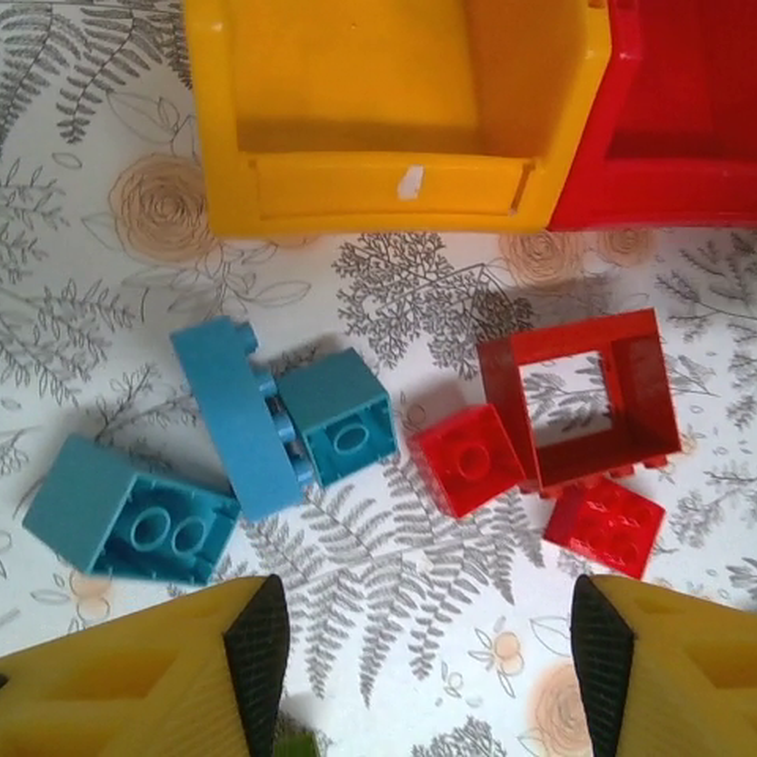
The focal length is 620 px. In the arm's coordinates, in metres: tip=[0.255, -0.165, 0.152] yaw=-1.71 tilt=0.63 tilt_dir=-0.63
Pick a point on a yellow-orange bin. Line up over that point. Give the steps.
Yellow-orange bin: pixel (352, 114)
Where the gripper would land: (304, 510)
Error right in the image ~ 0.017 m
Error up in the image ~ 0.151 m
Image right, in the arm's axes = (cos(yaw), sin(yaw)) = (cos(-1.71), sin(-1.71)) = (-0.139, -0.990)
Image up, in the arm's axes = (-sin(yaw), cos(yaw)) = (0.990, -0.139)
Move = error right * image right + error up * image up = 0.017 * (-0.139, -0.990) + 0.151 * (0.990, -0.139) = (0.147, -0.038) m
New position = tip + move = (0.255, -0.165) + (0.147, -0.038) = (0.402, -0.203) m
Distance to move = sqrt(0.147**2 + (-0.038)**2) = 0.152 m
Lined up already (within 0.02 m)? 0.152 >= 0.02, so no
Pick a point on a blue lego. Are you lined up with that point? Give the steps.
Blue lego: pixel (123, 521)
Where the gripper would land: (304, 510)
Error right in the image ~ -0.057 m
Error up in the image ~ 0.002 m
Image right, in the arm's axes = (cos(yaw), sin(yaw)) = (cos(-1.71), sin(-1.71)) = (-0.139, -0.990)
Image up, in the arm's axes = (-sin(yaw), cos(yaw)) = (0.990, -0.139)
Move = error right * image right + error up * image up = -0.057 * (-0.139, -0.990) + 0.002 * (0.990, -0.139) = (0.010, 0.056) m
New position = tip + move = (0.255, -0.165) + (0.010, 0.056) = (0.265, -0.109) m
Distance to move = sqrt(0.010**2 + 0.056**2) = 0.057 m
Lined up (within 0.02 m)? 0.057 >= 0.02, so no
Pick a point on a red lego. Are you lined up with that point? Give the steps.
Red lego: pixel (604, 521)
Where the gripper would land: (304, 510)
Error right in the image ~ 0.114 m
Error up in the image ~ -0.009 m
Image right, in the arm's axes = (cos(yaw), sin(yaw)) = (cos(-1.71), sin(-1.71)) = (-0.139, -0.990)
Image up, in the arm's axes = (-sin(yaw), cos(yaw)) = (0.990, -0.139)
Move = error right * image right + error up * image up = 0.114 * (-0.139, -0.990) + (-0.009) * (0.990, -0.139) = (-0.025, -0.112) m
New position = tip + move = (0.255, -0.165) + (-0.025, -0.112) = (0.230, -0.277) m
Distance to move = sqrt((-0.025)**2 + (-0.112)**2) = 0.115 m
Lined up (within 0.02 m)? 0.115 >= 0.02, so no
